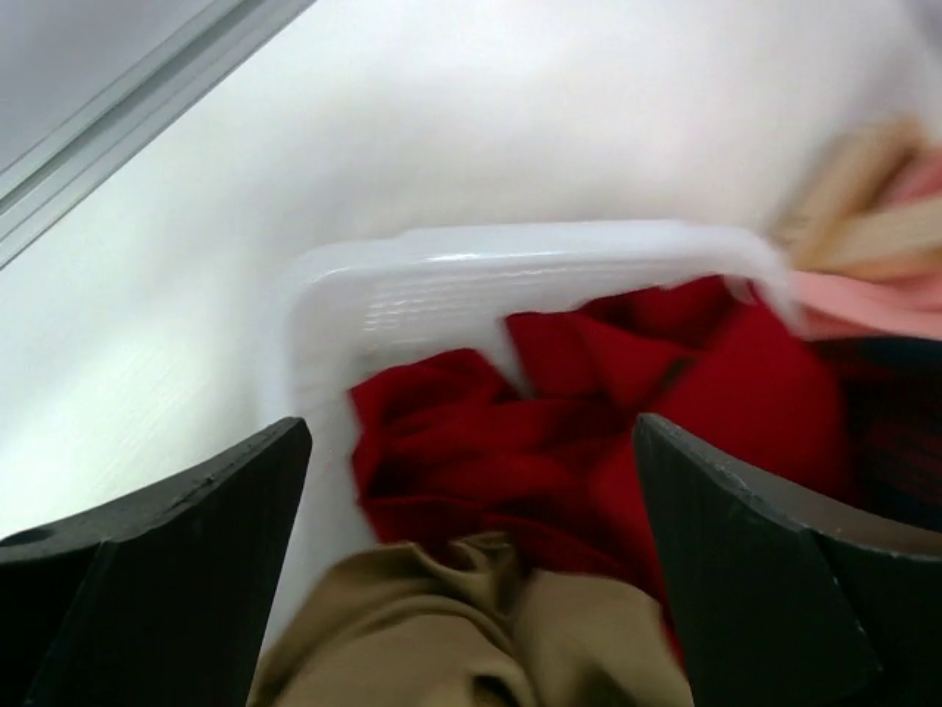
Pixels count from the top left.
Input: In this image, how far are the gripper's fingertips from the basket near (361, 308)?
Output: Something like 18.1 cm.
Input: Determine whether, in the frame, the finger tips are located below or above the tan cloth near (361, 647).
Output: In the frame, the finger tips are above the tan cloth near (361, 647).
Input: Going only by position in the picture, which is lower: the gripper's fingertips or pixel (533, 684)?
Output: Pixel (533, 684) is lower in the picture.
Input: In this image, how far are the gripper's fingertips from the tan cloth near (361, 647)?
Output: Something like 9.8 cm.
